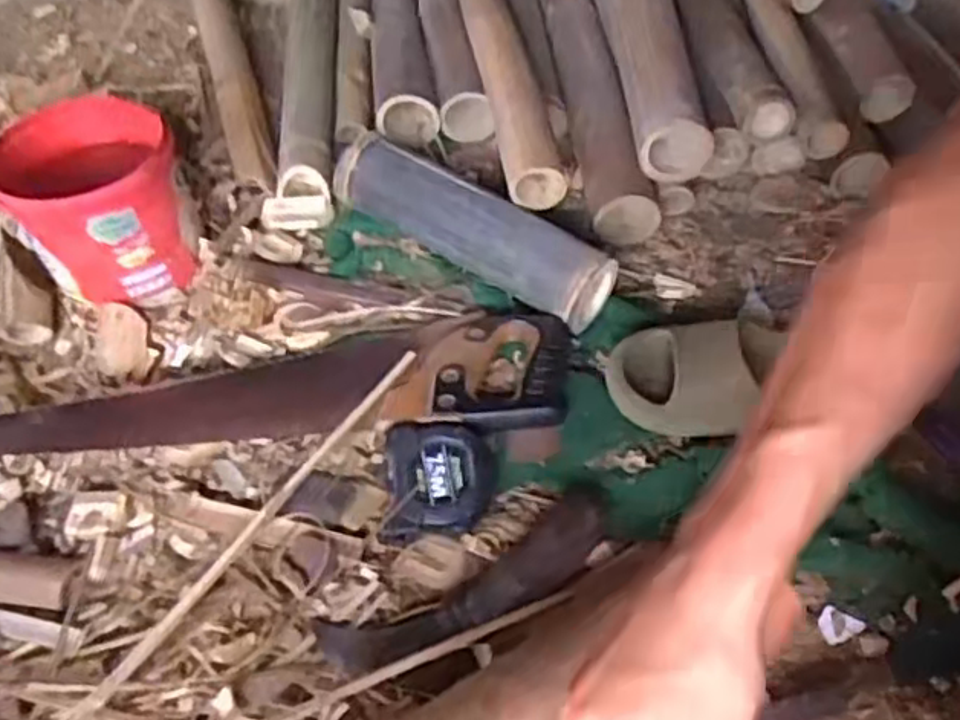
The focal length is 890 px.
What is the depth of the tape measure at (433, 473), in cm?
68.9
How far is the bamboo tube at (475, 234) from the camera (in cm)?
82.7
